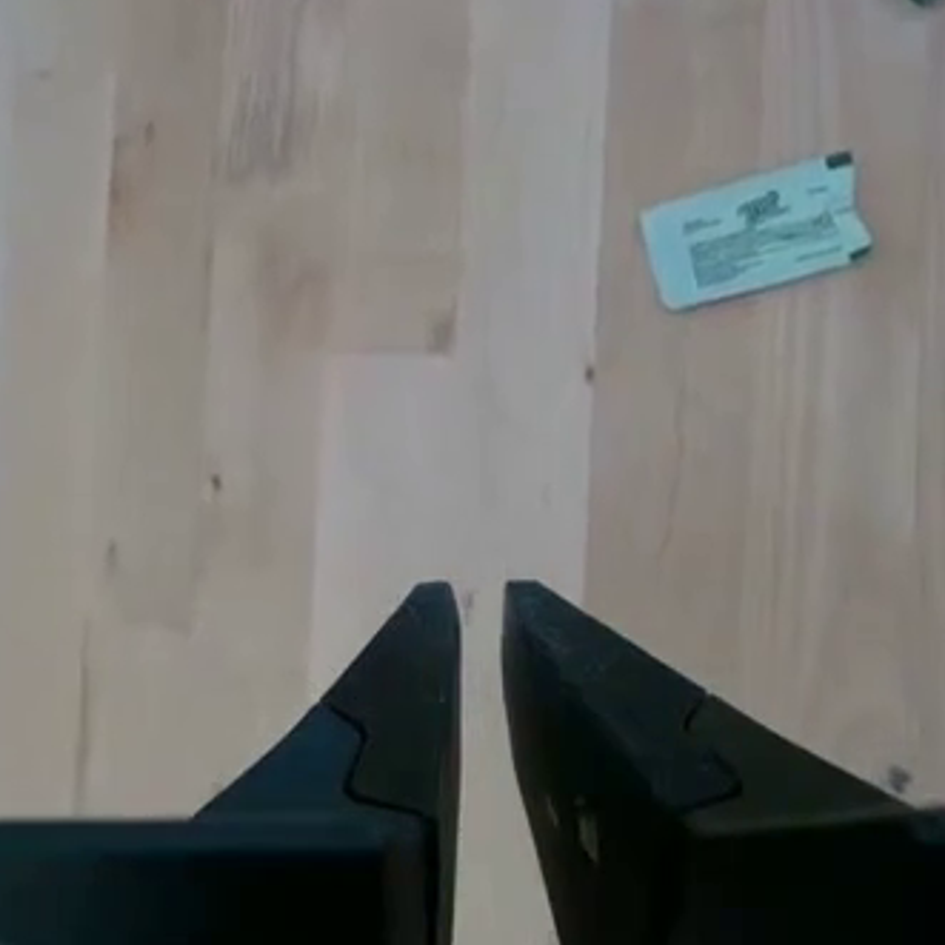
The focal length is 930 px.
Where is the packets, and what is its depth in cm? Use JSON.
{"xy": [755, 226], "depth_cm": 28.2}
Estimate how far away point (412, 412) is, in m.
0.315
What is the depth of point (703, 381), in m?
0.285
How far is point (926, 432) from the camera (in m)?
0.265
